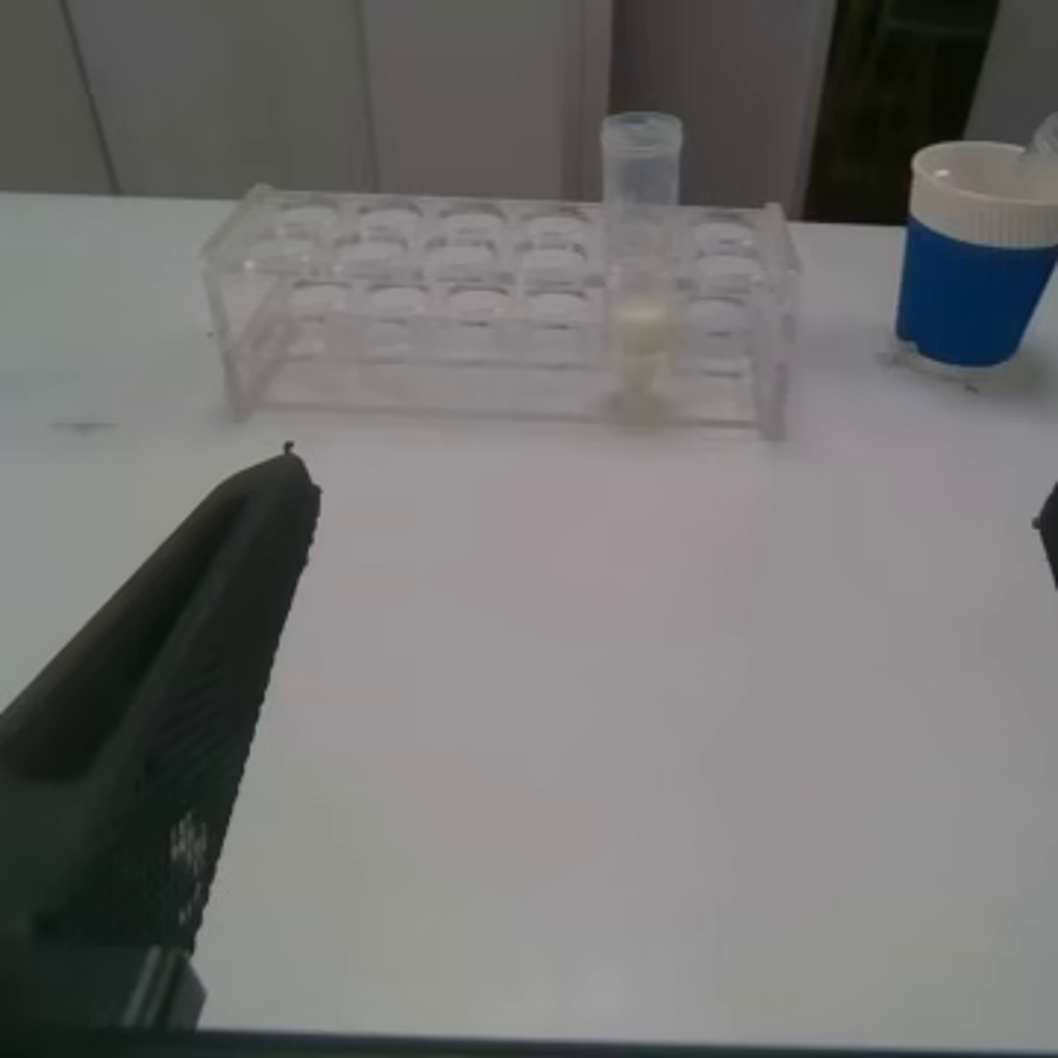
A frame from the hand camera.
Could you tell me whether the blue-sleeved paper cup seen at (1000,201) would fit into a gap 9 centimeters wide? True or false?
True

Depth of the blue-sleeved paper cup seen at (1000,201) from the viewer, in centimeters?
39 centimeters

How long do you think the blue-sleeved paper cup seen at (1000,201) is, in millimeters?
103 millimeters

